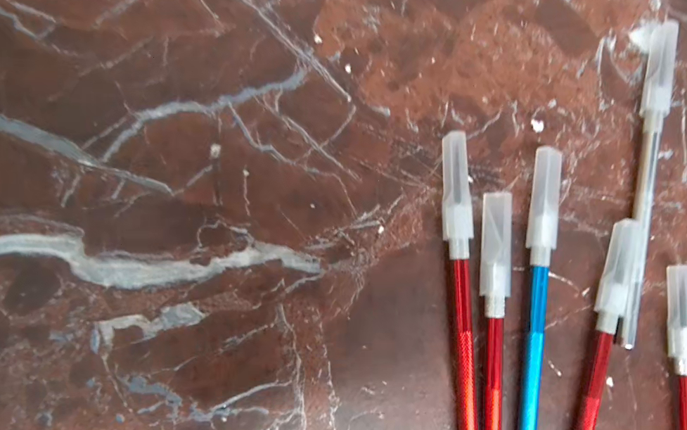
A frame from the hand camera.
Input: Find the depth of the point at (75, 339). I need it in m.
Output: About 0.167 m.
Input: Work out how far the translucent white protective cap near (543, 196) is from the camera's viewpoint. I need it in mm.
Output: Approximately 194 mm.
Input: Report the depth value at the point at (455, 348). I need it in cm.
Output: 18.8 cm.
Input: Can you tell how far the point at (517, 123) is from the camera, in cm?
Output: I'd say 20.8 cm.
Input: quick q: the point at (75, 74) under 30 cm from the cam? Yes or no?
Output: Yes.
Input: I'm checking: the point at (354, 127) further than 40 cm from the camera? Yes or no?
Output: No.
